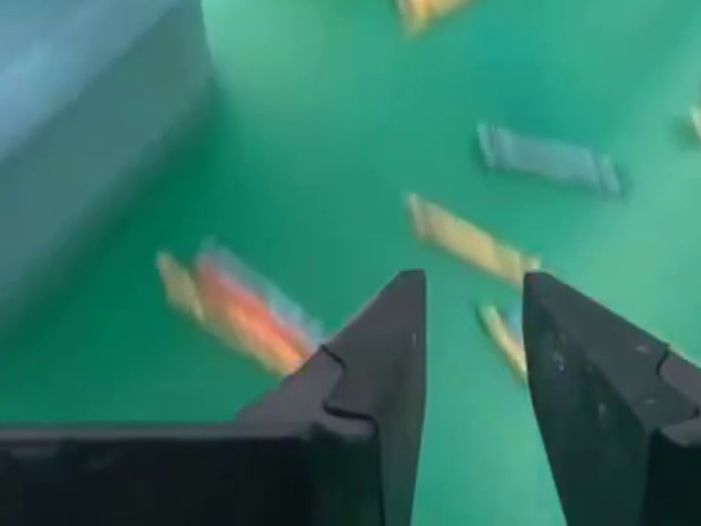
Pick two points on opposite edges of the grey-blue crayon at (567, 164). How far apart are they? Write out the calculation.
True span ≈ 8.0 cm
Edge pixels: (480, 144), (616, 176)
Span in the image = √((616 − 480)² + (176 − 144)²) = 140 px
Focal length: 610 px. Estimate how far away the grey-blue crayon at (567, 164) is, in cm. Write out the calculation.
Distance from the camera = focal length × true span / span in the image = 610 × 8.0 / 140 = 34.9 cm
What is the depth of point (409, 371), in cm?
7.4
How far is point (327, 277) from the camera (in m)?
0.319
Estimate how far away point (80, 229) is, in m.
0.310
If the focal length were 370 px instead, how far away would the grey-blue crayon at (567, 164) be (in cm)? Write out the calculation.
Distance from the camera = focal length × true span / span in the image = 370 × 8.0 / 140 = 21.1 cm
